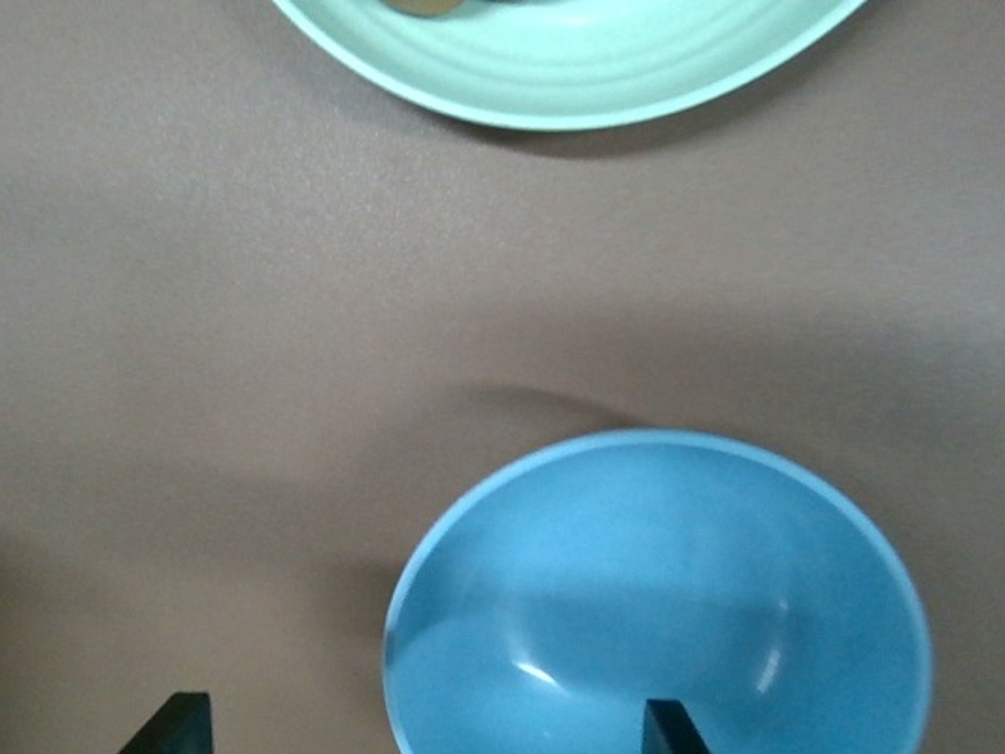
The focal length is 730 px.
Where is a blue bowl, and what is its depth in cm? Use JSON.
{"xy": [616, 571], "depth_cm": 22.8}
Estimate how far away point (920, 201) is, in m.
0.20
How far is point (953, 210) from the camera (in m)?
0.20
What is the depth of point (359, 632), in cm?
25.3
